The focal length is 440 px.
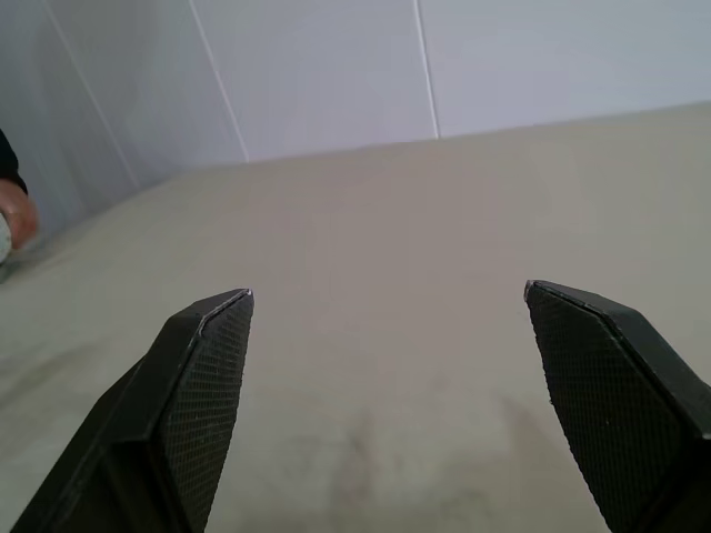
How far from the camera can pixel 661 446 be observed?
0.061 metres

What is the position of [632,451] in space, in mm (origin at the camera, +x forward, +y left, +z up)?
(66, -43, -28)

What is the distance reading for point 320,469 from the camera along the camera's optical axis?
7.99 inches

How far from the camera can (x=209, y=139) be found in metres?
0.835

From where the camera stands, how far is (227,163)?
2.768 ft

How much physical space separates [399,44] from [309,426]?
555 mm

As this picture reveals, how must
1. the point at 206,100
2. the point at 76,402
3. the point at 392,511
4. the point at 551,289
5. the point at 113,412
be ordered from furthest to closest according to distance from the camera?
the point at 206,100 → the point at 76,402 → the point at 392,511 → the point at 551,289 → the point at 113,412

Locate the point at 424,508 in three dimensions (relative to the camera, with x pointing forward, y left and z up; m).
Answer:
(0.174, -0.030, -0.096)

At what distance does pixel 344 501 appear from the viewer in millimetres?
186

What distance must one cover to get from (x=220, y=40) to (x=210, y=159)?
0.726 feet

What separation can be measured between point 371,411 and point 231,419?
0.147 metres

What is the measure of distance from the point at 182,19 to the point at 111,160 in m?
0.387

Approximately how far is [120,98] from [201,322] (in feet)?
3.155

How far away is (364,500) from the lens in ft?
0.606

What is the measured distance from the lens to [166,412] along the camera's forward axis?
0.200 ft

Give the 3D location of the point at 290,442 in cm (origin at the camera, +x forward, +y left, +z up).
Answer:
(22.0, 2.9, -8.8)

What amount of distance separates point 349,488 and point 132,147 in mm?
931

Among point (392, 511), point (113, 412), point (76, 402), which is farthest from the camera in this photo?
point (76, 402)

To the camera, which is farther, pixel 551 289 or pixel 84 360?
pixel 84 360

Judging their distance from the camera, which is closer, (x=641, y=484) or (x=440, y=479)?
(x=641, y=484)

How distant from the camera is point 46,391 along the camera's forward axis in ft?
1.077

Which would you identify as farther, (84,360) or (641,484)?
(84,360)

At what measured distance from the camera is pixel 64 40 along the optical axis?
2.745 feet
